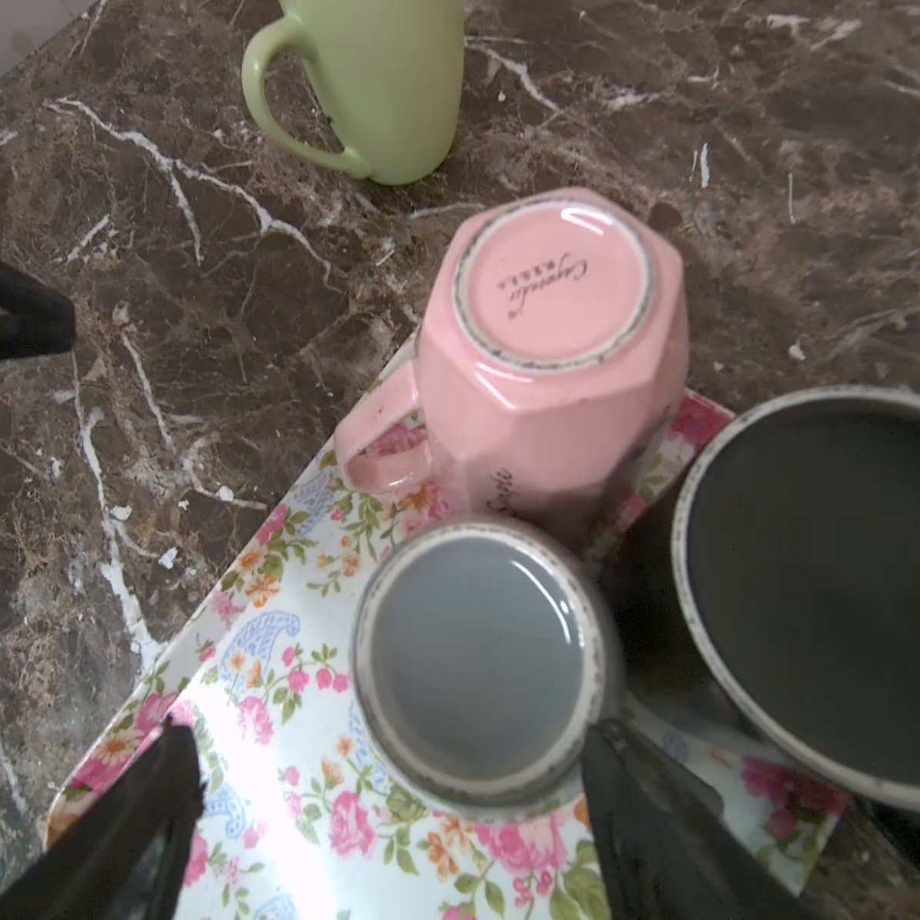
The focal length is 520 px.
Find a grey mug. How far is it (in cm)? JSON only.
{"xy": [480, 668], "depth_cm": 11.1}
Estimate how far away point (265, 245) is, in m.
0.304
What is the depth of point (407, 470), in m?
0.226
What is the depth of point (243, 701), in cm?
21.8
